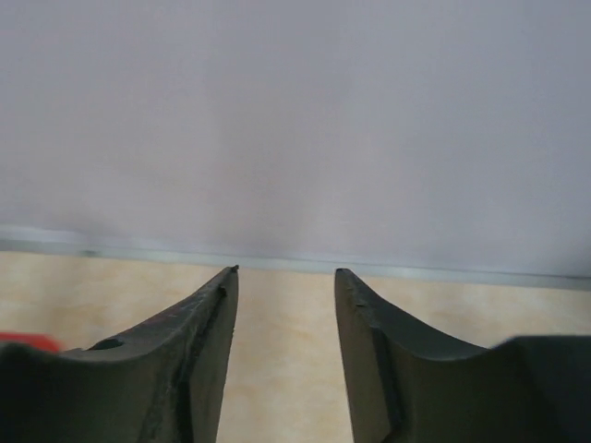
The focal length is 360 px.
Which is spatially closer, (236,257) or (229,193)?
(229,193)

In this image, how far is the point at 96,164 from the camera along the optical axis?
371 millimetres

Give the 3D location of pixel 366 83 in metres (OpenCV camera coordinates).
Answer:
(0.047, -0.094, 0.240)

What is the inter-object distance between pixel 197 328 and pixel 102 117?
280mm

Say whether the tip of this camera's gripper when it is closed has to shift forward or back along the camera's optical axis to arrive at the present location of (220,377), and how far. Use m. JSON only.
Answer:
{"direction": "back", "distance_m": 0.033}

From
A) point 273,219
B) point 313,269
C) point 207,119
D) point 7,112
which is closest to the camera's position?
point 207,119

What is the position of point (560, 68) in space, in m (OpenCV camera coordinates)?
(0.159, -0.093, 0.214)

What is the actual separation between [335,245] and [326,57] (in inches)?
10.89

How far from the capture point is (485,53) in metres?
0.212

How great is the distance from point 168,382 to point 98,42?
0.822 feet

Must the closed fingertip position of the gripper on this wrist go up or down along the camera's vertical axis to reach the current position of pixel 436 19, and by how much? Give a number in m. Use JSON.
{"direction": "up", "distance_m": 0.133}

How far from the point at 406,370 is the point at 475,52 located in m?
0.214

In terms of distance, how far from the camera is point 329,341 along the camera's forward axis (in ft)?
1.458

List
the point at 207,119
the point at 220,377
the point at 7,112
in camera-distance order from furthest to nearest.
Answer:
the point at 7,112 > the point at 207,119 > the point at 220,377

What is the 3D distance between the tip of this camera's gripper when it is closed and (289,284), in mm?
339

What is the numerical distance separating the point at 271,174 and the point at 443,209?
0.177 metres

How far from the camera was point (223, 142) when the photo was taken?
0.314 metres

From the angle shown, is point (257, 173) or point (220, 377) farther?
point (257, 173)

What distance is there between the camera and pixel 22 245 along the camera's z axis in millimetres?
546

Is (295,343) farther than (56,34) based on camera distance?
Yes

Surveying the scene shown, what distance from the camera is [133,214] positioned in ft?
1.528

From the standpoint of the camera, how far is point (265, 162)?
1.093 feet

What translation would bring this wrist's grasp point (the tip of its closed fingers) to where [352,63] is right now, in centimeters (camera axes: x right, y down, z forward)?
(4.0, -12.2, 7.8)

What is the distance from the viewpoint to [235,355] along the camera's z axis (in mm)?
446

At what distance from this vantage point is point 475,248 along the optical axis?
42.9 centimetres

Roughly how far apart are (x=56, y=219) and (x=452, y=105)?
0.526 m

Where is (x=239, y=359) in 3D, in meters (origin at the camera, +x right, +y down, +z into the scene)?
(-0.069, 0.166, 0.444)
